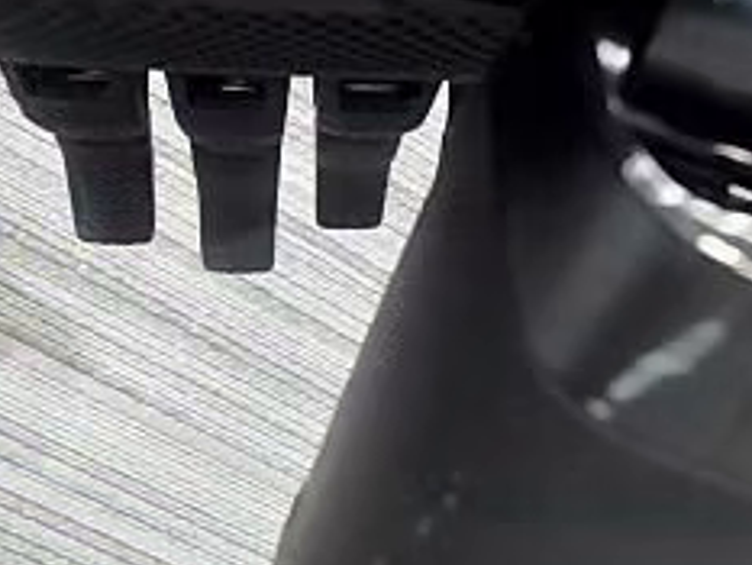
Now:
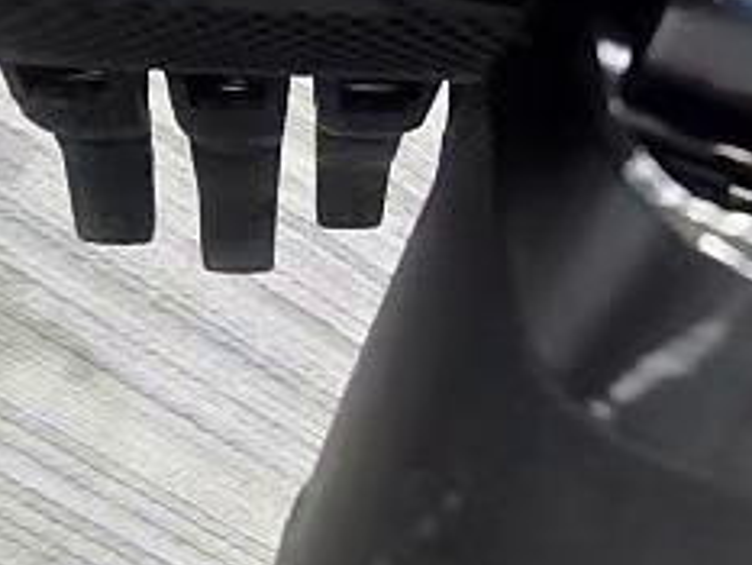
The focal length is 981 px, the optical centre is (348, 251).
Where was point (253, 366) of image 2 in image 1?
[191, 336]
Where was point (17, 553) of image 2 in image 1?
out of view
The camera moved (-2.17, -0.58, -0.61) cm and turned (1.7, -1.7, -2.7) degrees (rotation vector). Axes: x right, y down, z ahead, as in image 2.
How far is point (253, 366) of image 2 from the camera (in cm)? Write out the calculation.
Match in image 1: (191, 336)
Lens distortion: small
Corrected for the turn = (191, 336) rotated by (-1.7, 1.7, 2.7) degrees = (216, 358)
Parallax in x = 216 - 253 = -37 px
Pixels from centre = 216 - 348 = -132 px
Depth = (focal length · move right - pixels from centre · move ahead) / parallax = (981 · (-2.17) - (-132) · (-0.61)) / (-37) = (-2128.77 - 80.52) / (-37) = -2209.29 / (-37) = 59.7 cm
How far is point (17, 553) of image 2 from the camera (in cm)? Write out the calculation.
Match in image 1: out of view, so can't triangulate
Depth by eye ≈ 55.1 cm
